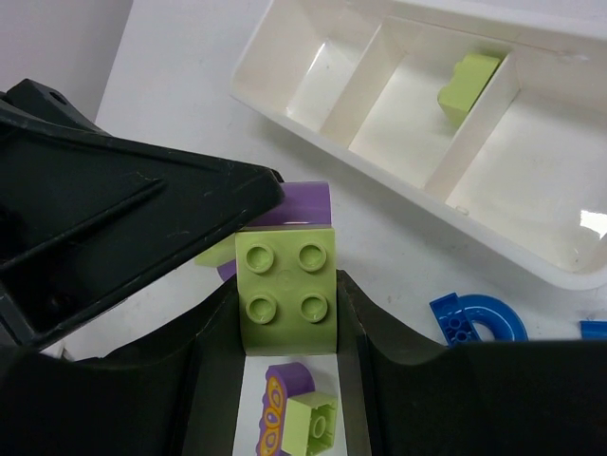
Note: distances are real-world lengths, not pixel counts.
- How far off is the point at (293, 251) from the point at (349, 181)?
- 6.5 in
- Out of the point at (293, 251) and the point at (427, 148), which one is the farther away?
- the point at (427, 148)
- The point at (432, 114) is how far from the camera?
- 9.6 in
